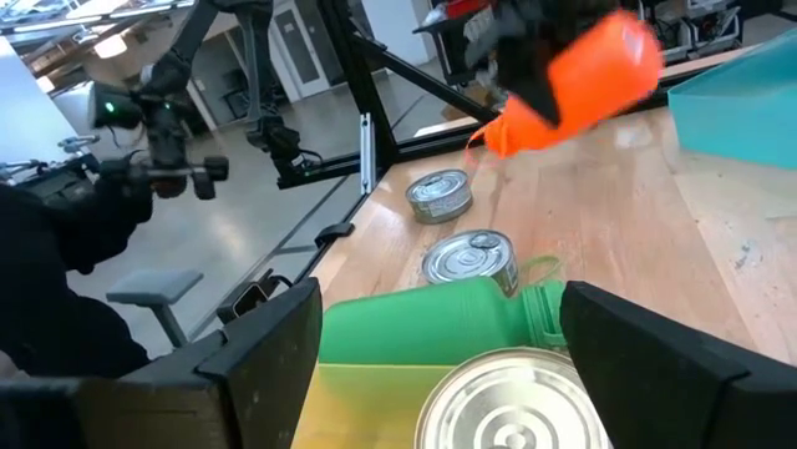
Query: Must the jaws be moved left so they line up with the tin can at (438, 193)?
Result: no
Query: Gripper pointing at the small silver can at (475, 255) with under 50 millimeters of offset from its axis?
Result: no
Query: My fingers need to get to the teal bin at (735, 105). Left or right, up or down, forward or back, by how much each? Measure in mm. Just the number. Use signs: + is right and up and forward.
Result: [311, 30, 302]
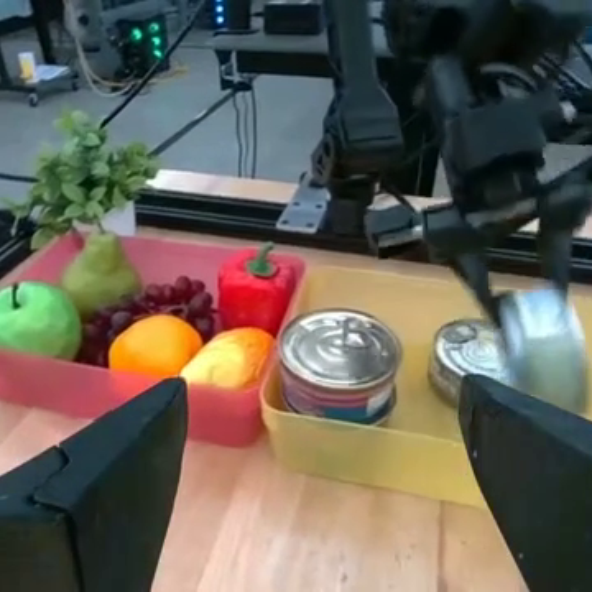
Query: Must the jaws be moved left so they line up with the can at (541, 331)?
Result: no
